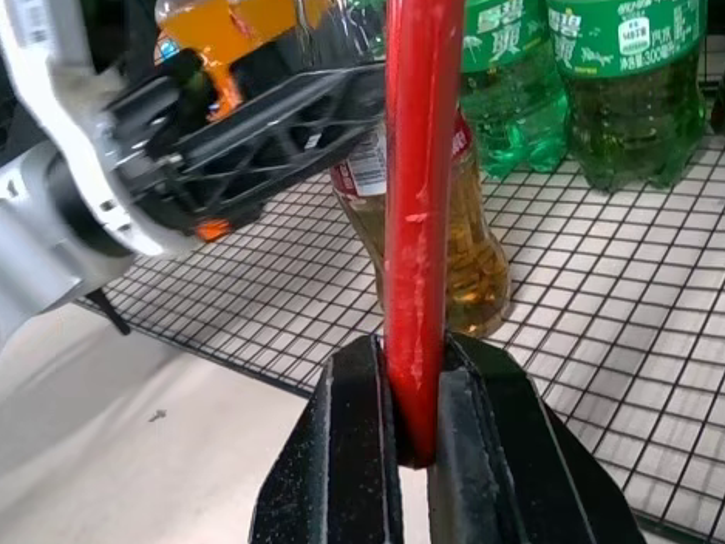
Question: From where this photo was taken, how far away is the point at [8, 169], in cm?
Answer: About 22.5 cm.

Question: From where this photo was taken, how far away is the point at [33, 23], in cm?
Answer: About 18.4 cm.

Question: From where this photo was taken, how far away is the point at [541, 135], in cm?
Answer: About 32.1 cm.

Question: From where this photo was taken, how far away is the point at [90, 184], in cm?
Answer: About 20.5 cm.

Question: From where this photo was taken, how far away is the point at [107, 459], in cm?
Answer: About 26.8 cm.

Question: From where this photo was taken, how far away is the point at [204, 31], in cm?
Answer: About 43.9 cm.

